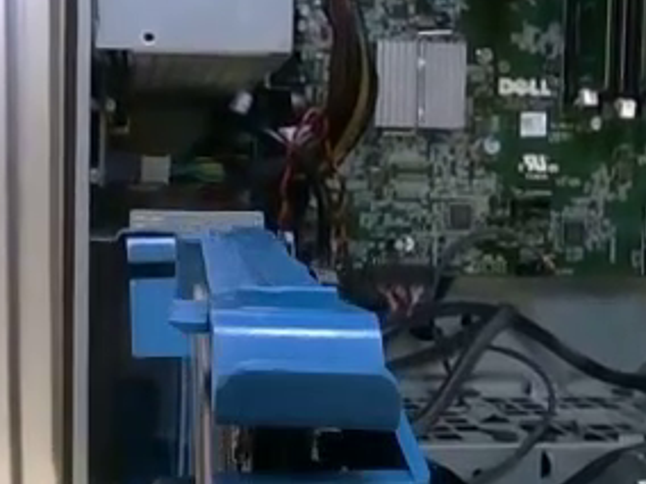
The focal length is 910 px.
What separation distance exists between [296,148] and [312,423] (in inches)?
10.94

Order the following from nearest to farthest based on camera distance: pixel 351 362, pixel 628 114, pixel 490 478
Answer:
pixel 351 362, pixel 490 478, pixel 628 114

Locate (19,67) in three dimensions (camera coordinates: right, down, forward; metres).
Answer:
(-0.149, -0.087, 0.427)

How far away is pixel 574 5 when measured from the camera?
0.45m

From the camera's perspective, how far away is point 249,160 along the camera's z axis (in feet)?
1.25

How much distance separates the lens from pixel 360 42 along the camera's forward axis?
1.212 ft

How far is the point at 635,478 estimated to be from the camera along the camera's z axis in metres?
0.34

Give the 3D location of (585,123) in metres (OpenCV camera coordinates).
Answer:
(0.127, -0.058, 0.465)

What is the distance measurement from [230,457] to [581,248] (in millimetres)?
390

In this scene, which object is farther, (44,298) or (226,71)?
(44,298)

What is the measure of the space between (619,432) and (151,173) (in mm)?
228

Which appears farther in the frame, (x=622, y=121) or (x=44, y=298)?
(x=622, y=121)

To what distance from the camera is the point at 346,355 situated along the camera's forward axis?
10.4 centimetres

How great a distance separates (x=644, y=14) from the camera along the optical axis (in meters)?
0.47

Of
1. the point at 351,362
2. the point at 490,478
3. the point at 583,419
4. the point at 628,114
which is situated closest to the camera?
the point at 351,362

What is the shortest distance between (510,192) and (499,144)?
2.4 centimetres

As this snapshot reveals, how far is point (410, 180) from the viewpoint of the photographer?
0.45 m

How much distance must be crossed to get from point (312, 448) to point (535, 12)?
389 millimetres

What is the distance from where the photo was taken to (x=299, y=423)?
10.1 centimetres

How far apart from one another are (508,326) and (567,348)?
0.03 meters

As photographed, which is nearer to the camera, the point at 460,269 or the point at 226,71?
the point at 226,71

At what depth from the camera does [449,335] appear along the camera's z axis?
0.46m

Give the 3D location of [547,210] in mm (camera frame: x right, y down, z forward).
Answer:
(108, -16, 464)
